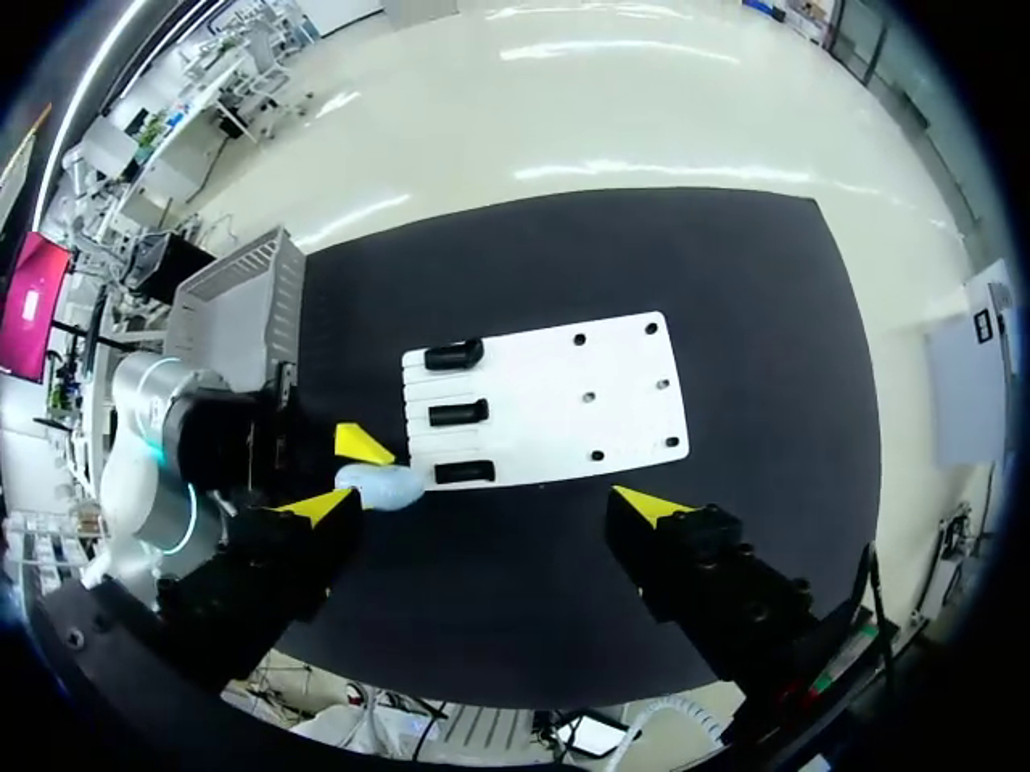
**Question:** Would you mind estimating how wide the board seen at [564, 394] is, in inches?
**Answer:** 6.2 inches

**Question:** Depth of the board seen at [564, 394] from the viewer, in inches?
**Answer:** 13.5 inches

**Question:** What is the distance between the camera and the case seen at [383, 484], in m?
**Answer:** 0.183 meters

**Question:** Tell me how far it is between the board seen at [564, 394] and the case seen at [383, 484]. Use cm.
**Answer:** 21.3 centimeters

